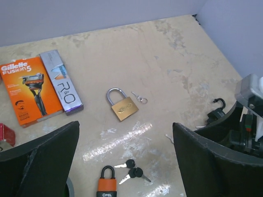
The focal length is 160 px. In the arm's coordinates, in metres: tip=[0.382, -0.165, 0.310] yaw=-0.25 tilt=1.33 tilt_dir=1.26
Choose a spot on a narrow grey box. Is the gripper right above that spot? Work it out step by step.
Narrow grey box: pixel (61, 87)
Where the gripper would land: (101, 161)
Offset right in the image ≈ -0.119 m
Offset up in the image ≈ 0.173 m
Image right, in the arm's axes = (cos(yaw), sin(yaw)) = (cos(-0.25), sin(-0.25)) = (0.969, -0.247)
Image up, in the arm's axes = (-sin(yaw), cos(yaw)) = (0.247, 0.969)
Move = offset right × image right + offset up × image up = -0.119 × (0.969, -0.247) + 0.173 × (0.247, 0.969) = (-0.073, 0.197) m
New position = tip + move = (0.382, -0.165) + (-0.073, 0.197) = (0.309, 0.032) m
Length of the move = √((-0.073)² + 0.197²) = 0.210 m
Lined up (within 0.02 m)? 0.210 ≥ 0.02, so no
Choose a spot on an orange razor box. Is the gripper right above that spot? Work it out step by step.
Orange razor box: pixel (28, 88)
Where the gripper would land: (101, 161)
Offset right in the image ≈ -0.201 m
Offset up in the image ≈ 0.168 m
Image right, in the arm's axes = (cos(yaw), sin(yaw)) = (cos(-0.25), sin(-0.25)) = (0.969, -0.247)
Image up, in the arm's axes = (-sin(yaw), cos(yaw)) = (0.247, 0.969)
Move = offset right × image right + offset up × image up = -0.201 × (0.969, -0.247) + 0.168 × (0.247, 0.969) = (-0.153, 0.212) m
New position = tip + move = (0.382, -0.165) + (-0.153, 0.212) = (0.229, 0.047) m
Length of the move = √((-0.153)² + 0.212²) = 0.261 m
Lined up (within 0.02 m)? 0.261 ≥ 0.02, so no
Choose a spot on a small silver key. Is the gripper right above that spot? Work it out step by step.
Small silver key: pixel (139, 97)
Where the gripper would land: (101, 161)
Offset right in the image ≈ 0.101 m
Offset up in the image ≈ 0.192 m
Image right, in the arm's axes = (cos(yaw), sin(yaw)) = (cos(-0.25), sin(-0.25)) = (0.969, -0.247)
Image up, in the arm's axes = (-sin(yaw), cos(yaw)) = (0.247, 0.969)
Move = offset right × image right + offset up × image up = 0.101 × (0.969, -0.247) + 0.192 × (0.247, 0.969) = (0.145, 0.161) m
New position = tip + move = (0.382, -0.165) + (0.145, 0.161) = (0.527, -0.004) m
Length of the move = √(0.145² + 0.161²) = 0.217 m
Lined up (within 0.02 m)? 0.217 ≥ 0.02, so no
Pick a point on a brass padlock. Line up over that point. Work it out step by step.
Brass padlock: pixel (122, 107)
Where the gripper would land: (101, 161)
Offset right in the image ≈ 0.044 m
Offset up in the image ≈ 0.146 m
Image right, in the arm's axes = (cos(yaw), sin(yaw)) = (cos(-0.25), sin(-0.25)) = (0.969, -0.247)
Image up, in the arm's axes = (-sin(yaw), cos(yaw)) = (0.247, 0.969)
Move = offset right × image right + offset up × image up = 0.044 × (0.969, -0.247) + 0.146 × (0.247, 0.969) = (0.079, 0.131) m
New position = tip + move = (0.382, -0.165) + (0.079, 0.131) = (0.461, -0.034) m
Length of the move = √(0.079² + 0.131²) = 0.153 m
Already lined up (within 0.02 m)? 0.153 ≥ 0.02, so no
